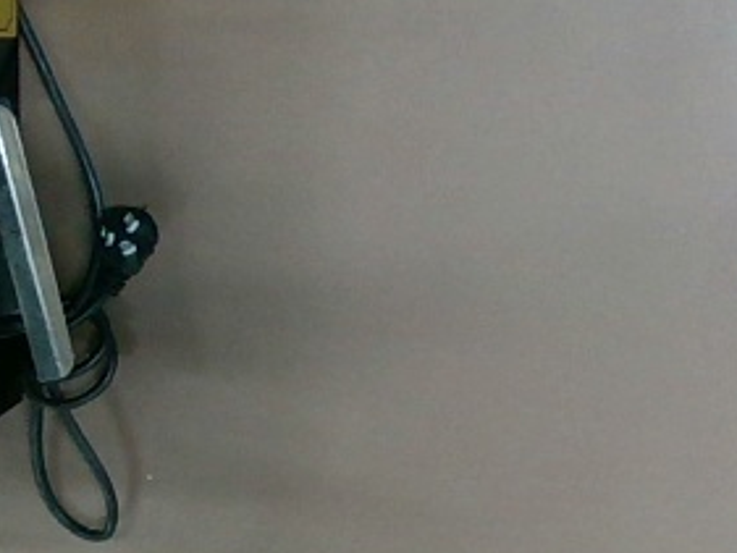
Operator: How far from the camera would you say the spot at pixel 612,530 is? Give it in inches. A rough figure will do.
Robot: roughly 25 in
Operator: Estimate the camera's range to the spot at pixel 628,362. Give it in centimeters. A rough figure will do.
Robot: roughly 61 cm
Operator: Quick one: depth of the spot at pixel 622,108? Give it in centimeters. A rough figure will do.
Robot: roughly 57 cm
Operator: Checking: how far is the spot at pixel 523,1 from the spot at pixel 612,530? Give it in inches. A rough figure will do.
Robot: roughly 13 in
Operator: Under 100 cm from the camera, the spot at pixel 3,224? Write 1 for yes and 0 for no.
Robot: 1
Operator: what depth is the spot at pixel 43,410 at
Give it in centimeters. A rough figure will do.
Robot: roughly 68 cm
